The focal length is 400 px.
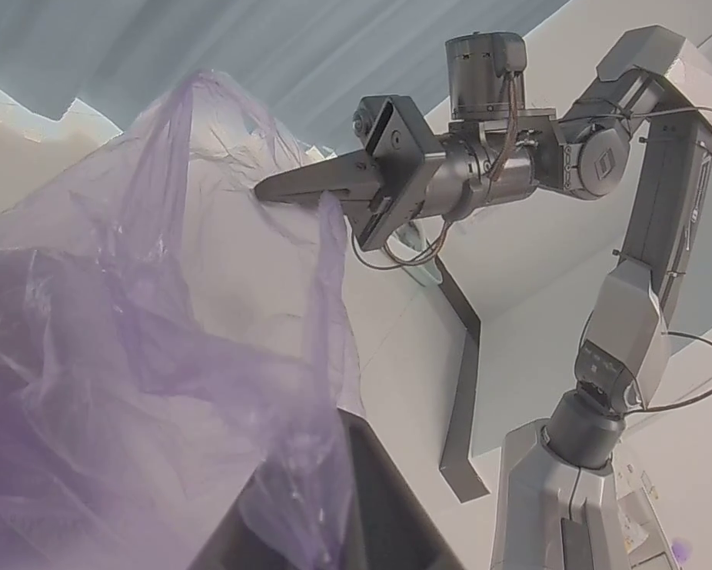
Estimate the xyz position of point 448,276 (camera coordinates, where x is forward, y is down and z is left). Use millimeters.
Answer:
(2033, -37, -473)

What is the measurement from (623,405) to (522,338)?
126.0 centimetres

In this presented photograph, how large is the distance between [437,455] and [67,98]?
4.031ft

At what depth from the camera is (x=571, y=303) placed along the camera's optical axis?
5.150 feet

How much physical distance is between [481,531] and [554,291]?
1113mm

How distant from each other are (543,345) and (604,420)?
43.27 inches

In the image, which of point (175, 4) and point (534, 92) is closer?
point (175, 4)

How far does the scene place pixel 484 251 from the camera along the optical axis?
76.92 inches

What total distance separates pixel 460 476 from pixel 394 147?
3.577ft

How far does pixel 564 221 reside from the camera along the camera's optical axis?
1.808 meters

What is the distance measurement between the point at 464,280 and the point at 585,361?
1638mm

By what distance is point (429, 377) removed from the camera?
134.7 cm

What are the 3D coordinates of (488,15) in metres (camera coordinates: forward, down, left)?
(1.158, -0.911, -0.486)

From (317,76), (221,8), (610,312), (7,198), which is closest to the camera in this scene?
(610,312)

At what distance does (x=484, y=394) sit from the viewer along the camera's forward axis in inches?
53.57

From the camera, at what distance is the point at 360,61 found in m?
1.010

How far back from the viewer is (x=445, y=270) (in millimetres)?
2025

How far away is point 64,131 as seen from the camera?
0.591 m

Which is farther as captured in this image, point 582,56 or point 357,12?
point 582,56

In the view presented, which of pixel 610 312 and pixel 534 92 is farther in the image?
pixel 534 92

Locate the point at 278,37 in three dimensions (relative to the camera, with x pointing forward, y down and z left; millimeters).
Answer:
(732, -524, 159)

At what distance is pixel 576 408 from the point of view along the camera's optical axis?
1.364 feet

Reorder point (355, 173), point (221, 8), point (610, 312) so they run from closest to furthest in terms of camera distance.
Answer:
point (355, 173) → point (610, 312) → point (221, 8)
